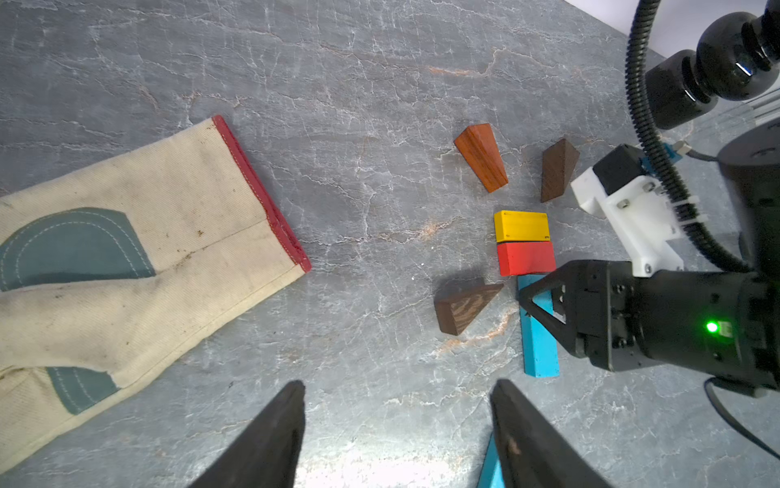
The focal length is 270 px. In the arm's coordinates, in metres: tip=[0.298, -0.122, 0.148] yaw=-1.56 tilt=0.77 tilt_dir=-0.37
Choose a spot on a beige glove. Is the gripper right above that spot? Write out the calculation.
Beige glove: at (126, 261)
Where the gripper would land: (336, 347)
Offset right in the image ≈ -0.140 m
Offset up in the image ≈ 0.056 m
Image right, in the arm's axes = (cos(yaw), sin(yaw)) = (cos(-1.56), sin(-1.56)) = (0.011, -1.000)
Image up, in the arm's axes = (-sin(yaw), cos(yaw)) = (1.000, 0.011)
Move = offset right × image right + offset up × image up = -0.140 × (0.011, -1.000) + 0.056 × (1.000, 0.011) = (0.054, 0.141) m
Goal = tip + move = (0.298, -0.122) + (0.054, 0.141) = (0.352, 0.019) m
Length of the move = √(0.054² + 0.141²) = 0.151 m
Lined up (within 0.02 m)? 0.151 ≥ 0.02, so no
